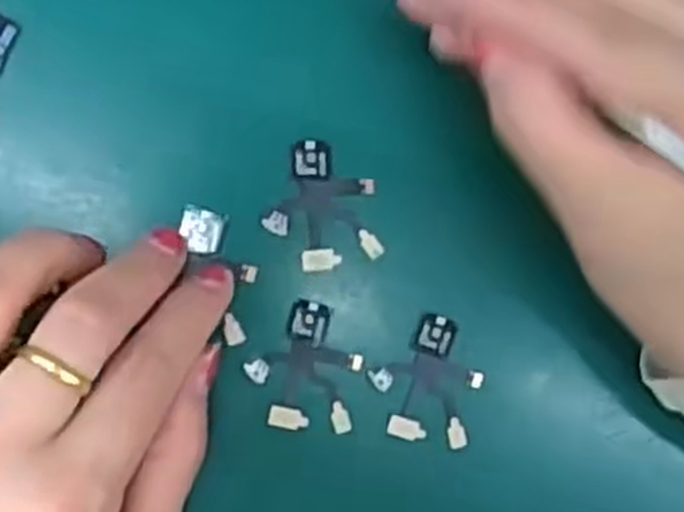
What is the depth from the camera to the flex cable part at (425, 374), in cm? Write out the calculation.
Opposite edges: (425, 312), (425, 438)
Real size across the view ≈ 3.6 cm
Size in the image = 438 − 312 = 126 px
Focal length ≈ 990 px
Depth = focal length × real size ÷ size in the image = 990 × 3.6 ÷ 126 = 28.3 cm
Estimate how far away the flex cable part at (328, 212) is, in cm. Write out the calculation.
Opposite edges: (319, 139), (319, 273)
Real size across the view ≈ 3.7 cm
Size in the image = 273 − 139 = 134 px
Depth = focal length × real size ÷ size in the image = 990 × 3.7 ÷ 134 = 27.3 cm
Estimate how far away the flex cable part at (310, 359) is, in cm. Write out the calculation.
Opposite edges: (300, 299), (300, 431)
Real size across the view ≈ 3.6 cm
Size in the image = 431 − 299 = 132 px
Depth = focal length × real size ÷ size in the image = 990 × 3.6 ÷ 132 = 27.0 cm
